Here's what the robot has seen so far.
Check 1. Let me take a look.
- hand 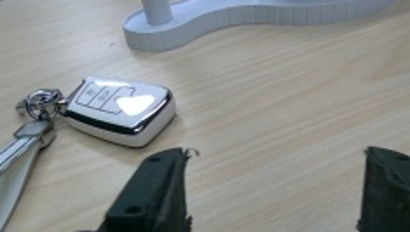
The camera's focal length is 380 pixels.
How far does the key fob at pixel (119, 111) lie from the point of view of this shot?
21 centimeters.
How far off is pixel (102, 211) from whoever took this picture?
Looks like 17 centimeters.
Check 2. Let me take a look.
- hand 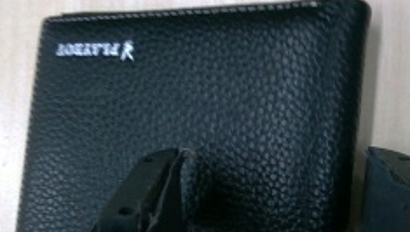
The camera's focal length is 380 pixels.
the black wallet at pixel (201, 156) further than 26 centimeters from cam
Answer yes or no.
No.
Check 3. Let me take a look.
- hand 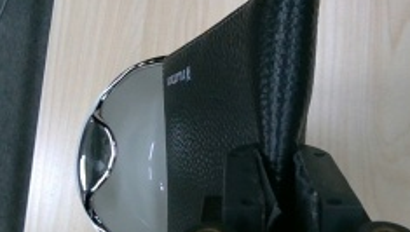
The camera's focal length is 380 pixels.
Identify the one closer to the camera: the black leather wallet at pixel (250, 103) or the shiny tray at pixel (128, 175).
Pretty sure it's the black leather wallet.
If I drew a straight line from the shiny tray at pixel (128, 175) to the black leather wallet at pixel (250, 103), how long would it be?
roughly 12 centimeters
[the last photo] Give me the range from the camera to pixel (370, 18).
Looks like 29 centimeters.
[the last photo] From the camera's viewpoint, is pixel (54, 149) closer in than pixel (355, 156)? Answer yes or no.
No.
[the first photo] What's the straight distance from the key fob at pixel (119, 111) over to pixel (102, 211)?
roughly 6 centimeters
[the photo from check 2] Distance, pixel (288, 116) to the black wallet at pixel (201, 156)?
~3 centimeters
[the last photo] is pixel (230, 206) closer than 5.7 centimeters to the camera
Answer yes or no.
No.
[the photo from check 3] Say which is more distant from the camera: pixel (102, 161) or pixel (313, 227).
Pixel (102, 161) is the more distant one.
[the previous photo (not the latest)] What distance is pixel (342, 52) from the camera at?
Looks like 11 centimeters.
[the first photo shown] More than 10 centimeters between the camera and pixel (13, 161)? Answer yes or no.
Yes.
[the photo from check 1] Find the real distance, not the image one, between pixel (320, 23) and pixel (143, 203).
Somewhere around 26 centimeters.
